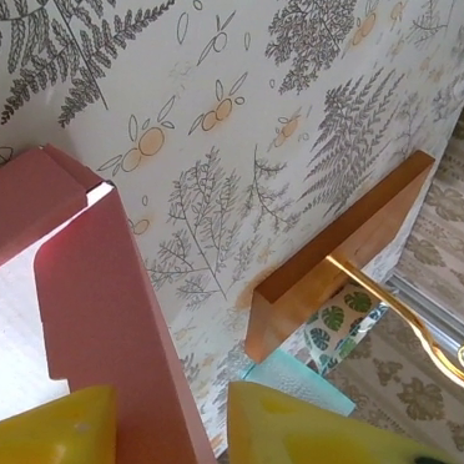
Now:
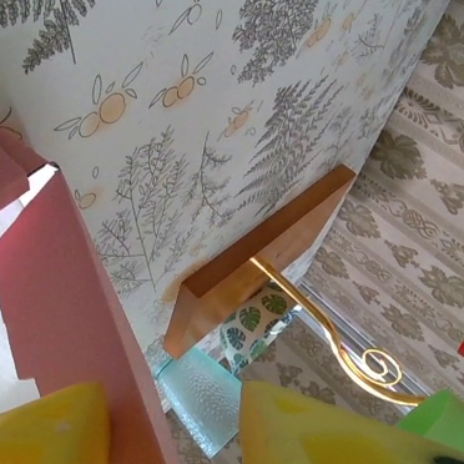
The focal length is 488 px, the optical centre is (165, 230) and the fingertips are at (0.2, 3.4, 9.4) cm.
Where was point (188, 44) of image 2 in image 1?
[219, 70]
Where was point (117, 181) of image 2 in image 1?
[168, 205]
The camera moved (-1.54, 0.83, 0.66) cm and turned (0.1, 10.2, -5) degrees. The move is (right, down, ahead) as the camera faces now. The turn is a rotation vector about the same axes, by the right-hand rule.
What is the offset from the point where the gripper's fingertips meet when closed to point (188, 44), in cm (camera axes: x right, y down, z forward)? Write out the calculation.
Same point in image 1: (219, 70)
Lens distortion: small
Corrected for the turn = (219, 70) rotated by (-0.1, -10.2, 5) degrees = (146, 73)
Disparity in x = 146 - 188 = -42 px
Pixels from centre = 146 - 165 = -19 px
Depth = (focal length * move right - pixels from centre * move ahead) / disparity = (488 * (-1.54) - (-19) * 0.66) / (-42) = (-751.52 - (-12.54)) / (-42) = -738.98 / (-42) = 17.6 cm
Right of the camera = (x - centre x) * depth / focal length = (188 - 165) * 17.6 / 488 = 0.8 cm
Down from the camera = (y - centre y) * depth / focal length = (44 - 230) * 17.6 / 488 = -6.7 cm
From the fingertips = (right, down, depth) - fingertips = (0.8, -6.7, 17.6) - (0.2, 3.4, 9.4) = (0.6, -10.1, 8.2) cm
Is that point where the fingertips would close? no
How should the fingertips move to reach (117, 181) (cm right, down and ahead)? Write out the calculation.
Same point in image 1: (168, 205)
Lens distortion: small
Corrected for the turn = (168, 205) rotated by (-0.1, -10.2, 5) degrees = (83, 202)
Disparity in x = 83 - 117 = -34 px
Pixels from centre = 83 - 165 = -82 px
Depth = (focal length * move right - pixels from centre * move ahead) / disparity = (488 * (-1.54) - (-82) * 0.66) / (-34) = (-751.52 - (-54.12)) / (-34) = -697.4 / (-34) = 20.5 cm
Right of the camera = (x - centre x) * depth / focal length = (117 - 165) * 20.5 / 488 = -2.0 cm
Down from the camera = (y - centre y) * depth / focal length = (181 - 230) * 20.5 / 488 = -2.1 cm
From the fingertips = (right, down, depth) - fingertips = (-2.0, -2.1, 20.5) - (0.2, 3.4, 9.4) = (-2.2, -5.5, 11.1) cm
Is that point where the fingertips would close? no
